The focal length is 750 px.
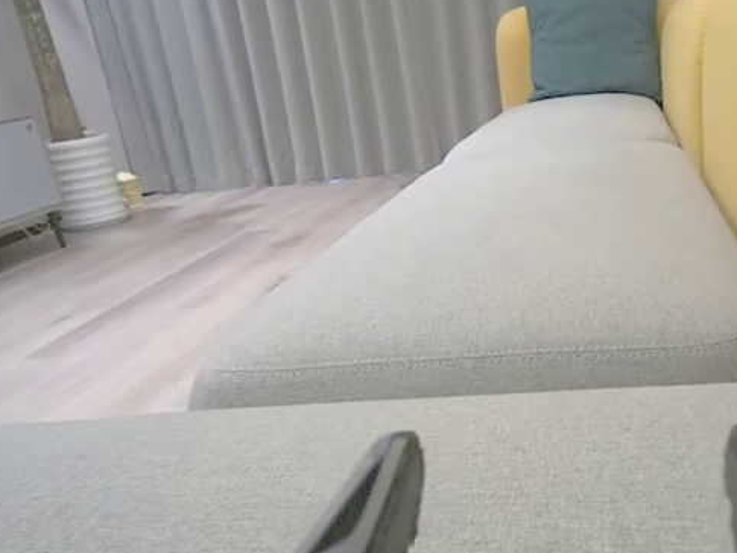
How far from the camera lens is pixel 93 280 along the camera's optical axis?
2.67 metres

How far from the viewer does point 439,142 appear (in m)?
3.85

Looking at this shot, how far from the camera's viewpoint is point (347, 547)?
0.283 feet

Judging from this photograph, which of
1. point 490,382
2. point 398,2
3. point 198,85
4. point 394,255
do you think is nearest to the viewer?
point 490,382

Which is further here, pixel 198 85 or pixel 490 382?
pixel 198 85

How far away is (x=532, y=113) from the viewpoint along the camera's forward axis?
92.98 inches

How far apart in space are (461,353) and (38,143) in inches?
117.84

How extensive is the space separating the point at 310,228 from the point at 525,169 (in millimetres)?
1763

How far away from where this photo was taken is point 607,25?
2616mm

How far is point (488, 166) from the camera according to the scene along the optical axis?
1.37 metres

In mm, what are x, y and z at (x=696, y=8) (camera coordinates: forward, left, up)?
(1671, -732, 615)

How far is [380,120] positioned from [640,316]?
133.48 inches

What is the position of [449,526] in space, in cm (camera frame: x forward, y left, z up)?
(31.4, -3.2, -10.7)

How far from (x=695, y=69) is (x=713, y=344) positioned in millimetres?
1208

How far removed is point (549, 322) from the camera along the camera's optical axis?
25.10 inches

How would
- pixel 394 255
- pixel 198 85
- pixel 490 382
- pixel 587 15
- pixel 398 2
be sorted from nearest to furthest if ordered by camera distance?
pixel 490 382
pixel 394 255
pixel 587 15
pixel 398 2
pixel 198 85

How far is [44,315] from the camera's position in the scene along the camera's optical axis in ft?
7.70

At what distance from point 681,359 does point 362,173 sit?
3490 mm

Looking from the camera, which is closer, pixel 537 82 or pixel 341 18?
pixel 537 82

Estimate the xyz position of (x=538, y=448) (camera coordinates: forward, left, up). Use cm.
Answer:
(36.7, -8.4, -8.6)

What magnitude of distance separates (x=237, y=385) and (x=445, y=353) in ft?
0.62

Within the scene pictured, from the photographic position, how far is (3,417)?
1.65m

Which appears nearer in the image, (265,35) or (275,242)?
(275,242)
